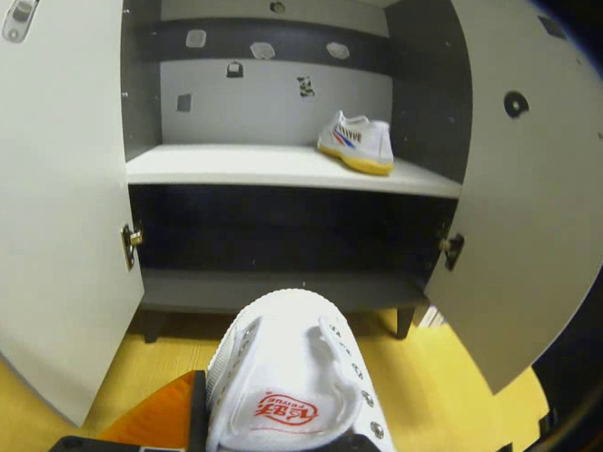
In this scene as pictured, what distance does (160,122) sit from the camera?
477mm

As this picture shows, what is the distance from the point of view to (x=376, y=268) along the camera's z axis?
517 mm

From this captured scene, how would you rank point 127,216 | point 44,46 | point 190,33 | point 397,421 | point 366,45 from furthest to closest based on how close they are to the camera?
1. point 366,45
2. point 190,33
3. point 397,421
4. point 127,216
5. point 44,46

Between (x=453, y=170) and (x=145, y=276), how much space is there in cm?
52.1

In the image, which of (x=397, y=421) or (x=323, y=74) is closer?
(x=397, y=421)

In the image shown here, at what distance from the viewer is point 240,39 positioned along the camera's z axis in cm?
44.5

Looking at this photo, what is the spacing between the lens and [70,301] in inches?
6.70

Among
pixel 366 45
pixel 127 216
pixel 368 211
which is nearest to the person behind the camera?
pixel 127 216

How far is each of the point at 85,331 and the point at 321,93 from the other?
585 millimetres

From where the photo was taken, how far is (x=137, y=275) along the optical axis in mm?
331

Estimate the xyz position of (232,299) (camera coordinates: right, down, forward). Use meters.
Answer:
(-0.093, 0.117, 0.388)

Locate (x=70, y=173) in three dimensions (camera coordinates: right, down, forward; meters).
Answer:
(-0.175, -0.050, 0.170)

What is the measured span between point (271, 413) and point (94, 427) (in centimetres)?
37.9

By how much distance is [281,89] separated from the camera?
512 millimetres

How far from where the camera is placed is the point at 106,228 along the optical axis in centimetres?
24.1

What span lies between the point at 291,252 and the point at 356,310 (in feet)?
0.584

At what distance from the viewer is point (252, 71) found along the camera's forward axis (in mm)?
483

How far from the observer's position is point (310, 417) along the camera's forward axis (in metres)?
0.079

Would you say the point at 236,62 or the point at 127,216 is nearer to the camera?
the point at 127,216

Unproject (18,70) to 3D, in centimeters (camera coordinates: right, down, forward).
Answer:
(-15.4, -11.5, 8.4)

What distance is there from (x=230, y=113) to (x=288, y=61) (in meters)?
0.170

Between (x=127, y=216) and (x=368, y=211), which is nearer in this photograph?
(x=127, y=216)

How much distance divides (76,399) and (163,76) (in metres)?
0.596
